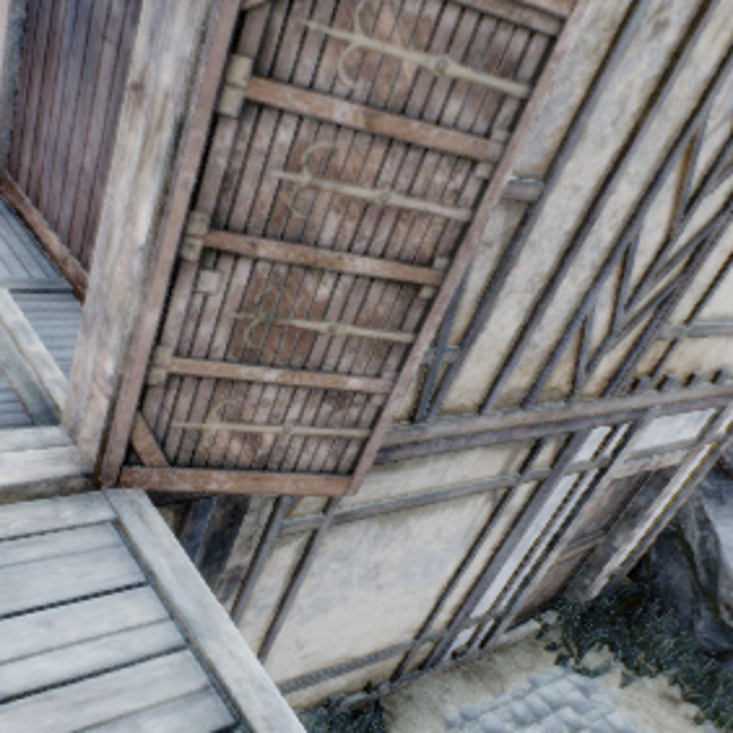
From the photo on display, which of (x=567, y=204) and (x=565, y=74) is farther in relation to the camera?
(x=567, y=204)

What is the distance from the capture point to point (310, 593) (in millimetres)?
5119

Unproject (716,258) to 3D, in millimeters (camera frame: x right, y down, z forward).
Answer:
(2192, -634, 5690)

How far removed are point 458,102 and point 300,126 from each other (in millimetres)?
557

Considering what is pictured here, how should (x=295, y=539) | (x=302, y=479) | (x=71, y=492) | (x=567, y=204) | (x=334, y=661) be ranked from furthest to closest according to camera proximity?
(x=334, y=661) → (x=295, y=539) → (x=567, y=204) → (x=302, y=479) → (x=71, y=492)

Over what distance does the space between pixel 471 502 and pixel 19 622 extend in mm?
3648

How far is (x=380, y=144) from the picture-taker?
115 inches

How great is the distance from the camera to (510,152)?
3.15 metres

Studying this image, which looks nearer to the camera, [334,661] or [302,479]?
[302,479]

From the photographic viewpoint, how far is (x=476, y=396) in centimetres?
490

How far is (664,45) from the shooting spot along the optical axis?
13.3 ft

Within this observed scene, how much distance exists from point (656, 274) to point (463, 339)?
60.9 inches

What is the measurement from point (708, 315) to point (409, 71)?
4059 mm

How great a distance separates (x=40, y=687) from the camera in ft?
7.90

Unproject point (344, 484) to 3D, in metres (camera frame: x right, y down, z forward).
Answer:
(-0.11, 0.56, 3.80)

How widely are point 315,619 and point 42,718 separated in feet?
10.5

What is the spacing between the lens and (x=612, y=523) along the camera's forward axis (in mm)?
8065

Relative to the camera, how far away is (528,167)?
398 centimetres

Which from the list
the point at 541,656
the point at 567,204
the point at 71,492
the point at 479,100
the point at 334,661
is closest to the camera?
the point at 479,100

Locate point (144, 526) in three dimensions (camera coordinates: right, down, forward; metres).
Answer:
(-0.88, 0.64, 3.16)

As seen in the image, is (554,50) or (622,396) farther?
(622,396)

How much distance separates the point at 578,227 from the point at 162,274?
8.00 feet

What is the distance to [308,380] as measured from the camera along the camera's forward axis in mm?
3373
